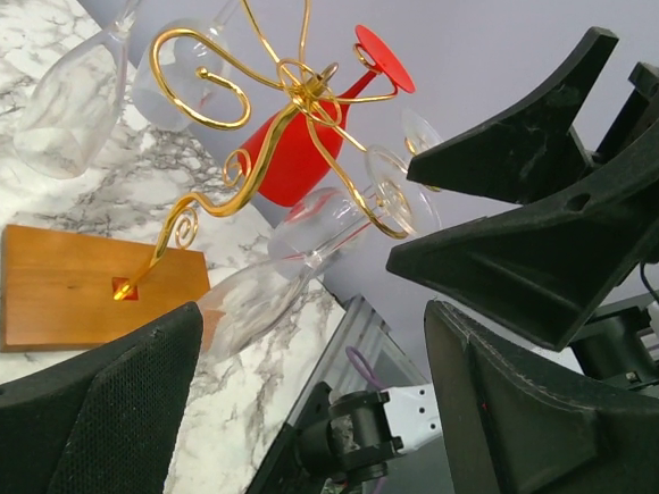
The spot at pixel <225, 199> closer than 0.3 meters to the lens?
No.
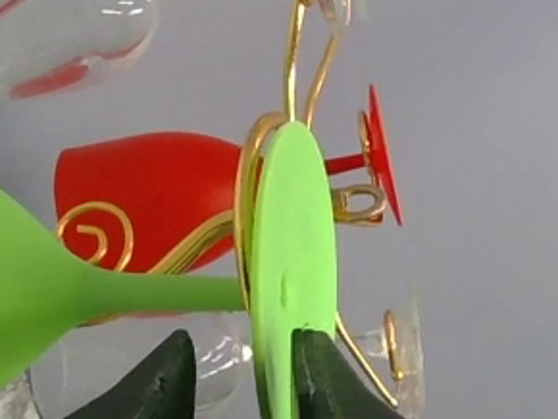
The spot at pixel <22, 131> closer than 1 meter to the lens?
Yes.
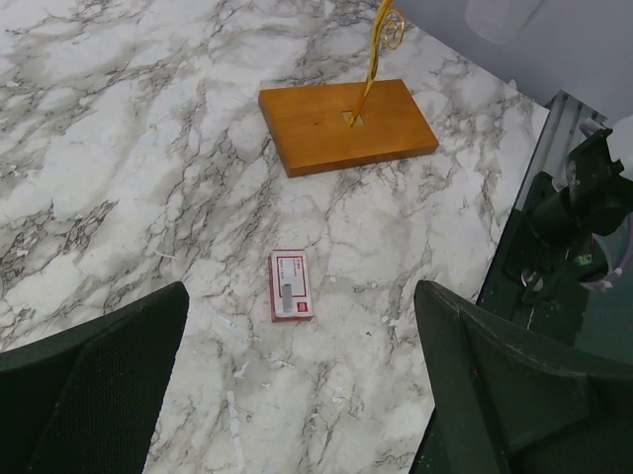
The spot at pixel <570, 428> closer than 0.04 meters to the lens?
No.
